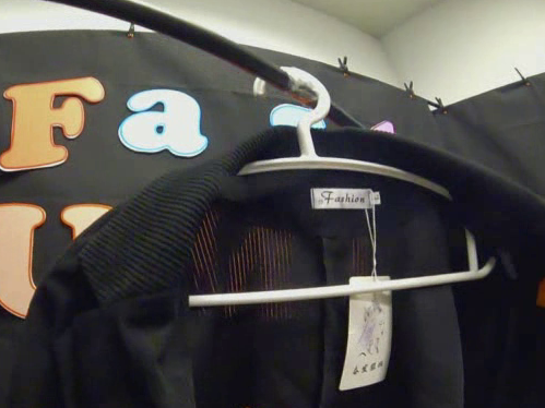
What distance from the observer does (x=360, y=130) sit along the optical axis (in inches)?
10.92

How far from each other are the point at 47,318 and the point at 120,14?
231 millimetres

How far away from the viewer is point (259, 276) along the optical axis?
237 millimetres

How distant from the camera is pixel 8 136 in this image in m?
0.720

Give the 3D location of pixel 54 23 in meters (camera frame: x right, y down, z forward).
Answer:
(-0.751, -0.880, 1.028)

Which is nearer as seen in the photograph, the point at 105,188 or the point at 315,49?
the point at 105,188

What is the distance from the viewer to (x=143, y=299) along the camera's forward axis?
174 millimetres

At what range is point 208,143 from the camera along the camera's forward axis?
1.002 metres

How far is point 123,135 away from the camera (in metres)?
0.882

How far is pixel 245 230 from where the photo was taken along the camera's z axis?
0.244m

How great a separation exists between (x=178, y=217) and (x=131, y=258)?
39 millimetres

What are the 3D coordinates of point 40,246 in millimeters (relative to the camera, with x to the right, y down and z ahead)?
(-522, 98, 663)

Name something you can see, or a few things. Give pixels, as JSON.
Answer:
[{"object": "sweater", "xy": [153, 342]}, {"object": "paper tag", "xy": [367, 342]}]

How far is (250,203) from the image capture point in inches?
9.78

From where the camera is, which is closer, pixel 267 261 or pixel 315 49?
pixel 267 261

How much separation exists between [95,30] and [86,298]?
1317 millimetres

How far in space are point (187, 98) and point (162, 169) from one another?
12.85 inches

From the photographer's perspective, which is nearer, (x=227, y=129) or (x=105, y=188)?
(x=105, y=188)
